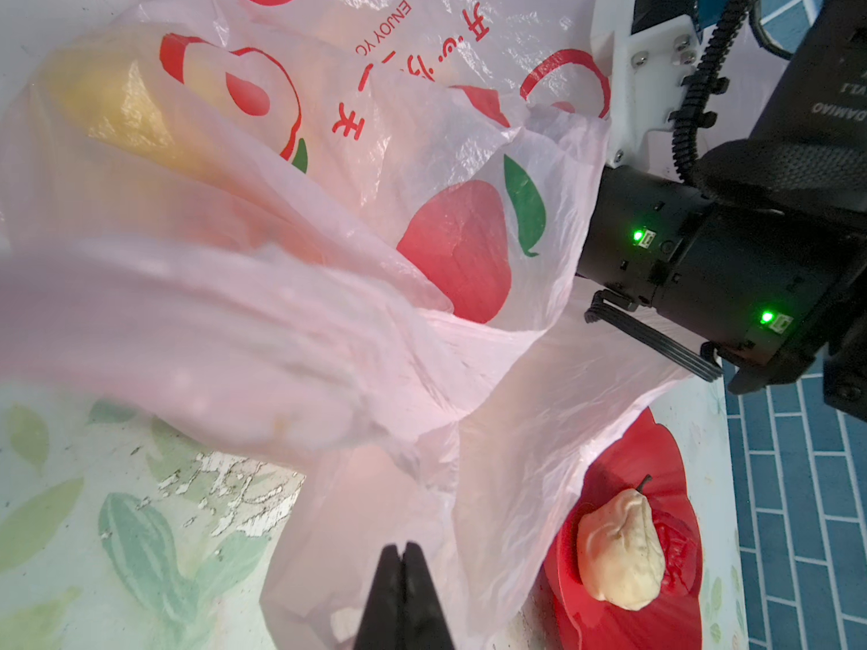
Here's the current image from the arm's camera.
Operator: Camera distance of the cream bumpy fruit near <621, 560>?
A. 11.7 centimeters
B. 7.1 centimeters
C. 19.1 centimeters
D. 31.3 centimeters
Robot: D
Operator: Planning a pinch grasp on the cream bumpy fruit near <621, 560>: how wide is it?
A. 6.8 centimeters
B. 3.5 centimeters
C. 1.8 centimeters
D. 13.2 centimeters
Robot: A
